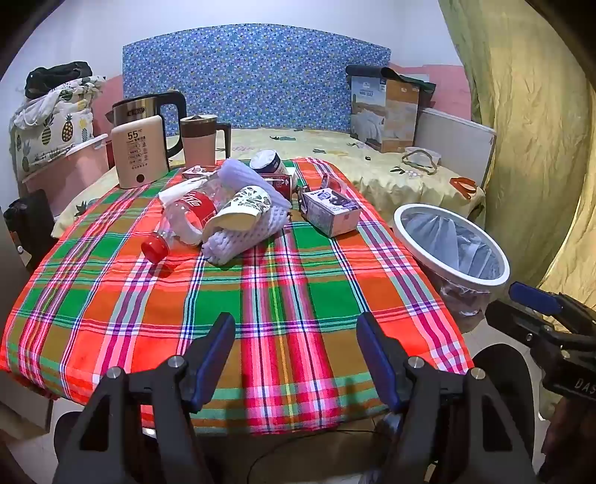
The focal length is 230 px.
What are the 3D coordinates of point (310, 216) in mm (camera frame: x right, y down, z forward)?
(23, -56, 314)

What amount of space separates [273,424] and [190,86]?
66.75 inches

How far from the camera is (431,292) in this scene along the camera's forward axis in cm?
23.0

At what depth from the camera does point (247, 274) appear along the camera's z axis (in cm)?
23.4

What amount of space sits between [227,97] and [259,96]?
0.691 ft

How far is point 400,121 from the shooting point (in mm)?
1159

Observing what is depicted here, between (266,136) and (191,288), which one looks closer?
(191,288)

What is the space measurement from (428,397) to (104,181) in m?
1.094

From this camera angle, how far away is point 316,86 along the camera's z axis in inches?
50.44

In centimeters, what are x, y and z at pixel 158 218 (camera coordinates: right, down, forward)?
(-21.5, -6.1, 31.3)

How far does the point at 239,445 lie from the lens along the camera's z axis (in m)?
0.435

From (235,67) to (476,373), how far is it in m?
1.700

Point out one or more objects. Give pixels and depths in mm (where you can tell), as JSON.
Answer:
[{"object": "small carton box", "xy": [330, 210], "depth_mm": 280}, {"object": "patterned paper cup", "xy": [238, 212], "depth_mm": 220}, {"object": "pink jug", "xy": [199, 140], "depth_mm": 430}, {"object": "clear cola bottle", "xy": [179, 223]}, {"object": "white-rimmed bin", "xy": [451, 248], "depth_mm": 422}, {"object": "yellow sheet", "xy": [373, 164], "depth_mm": 910}]

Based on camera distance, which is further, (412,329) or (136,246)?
(136,246)

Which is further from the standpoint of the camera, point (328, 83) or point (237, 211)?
point (328, 83)

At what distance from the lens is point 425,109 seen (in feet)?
3.679

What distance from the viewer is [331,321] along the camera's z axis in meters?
0.193

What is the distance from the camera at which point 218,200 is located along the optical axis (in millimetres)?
266
